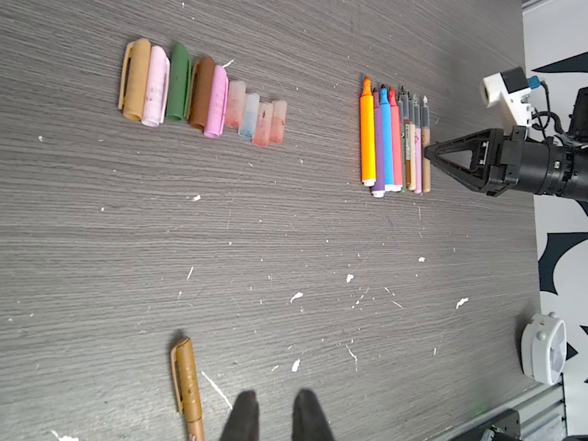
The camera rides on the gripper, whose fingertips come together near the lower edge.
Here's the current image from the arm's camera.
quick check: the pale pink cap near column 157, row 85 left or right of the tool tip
Left.
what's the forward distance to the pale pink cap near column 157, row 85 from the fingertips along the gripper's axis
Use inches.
9 in.
